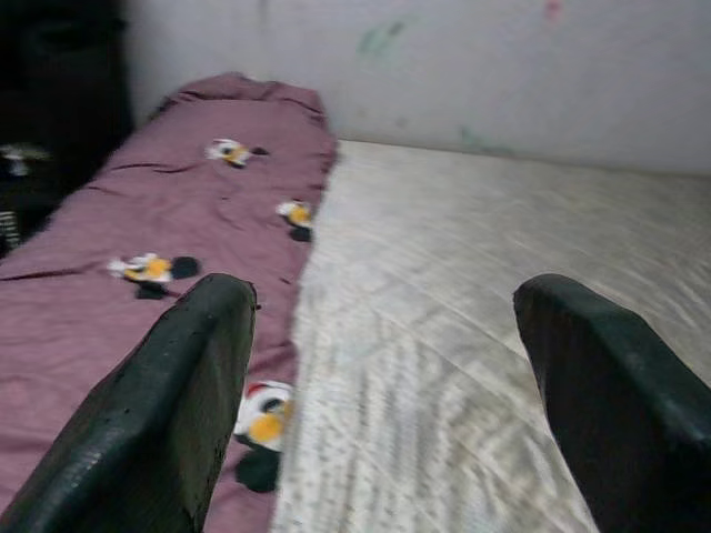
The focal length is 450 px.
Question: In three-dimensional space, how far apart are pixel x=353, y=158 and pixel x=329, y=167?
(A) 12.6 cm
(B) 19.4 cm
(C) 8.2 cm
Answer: (A) 12.6 cm

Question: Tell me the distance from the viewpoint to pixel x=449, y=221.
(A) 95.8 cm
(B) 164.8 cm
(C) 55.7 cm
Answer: (A) 95.8 cm

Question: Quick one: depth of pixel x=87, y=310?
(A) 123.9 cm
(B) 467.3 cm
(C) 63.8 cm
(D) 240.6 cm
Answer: (C) 63.8 cm

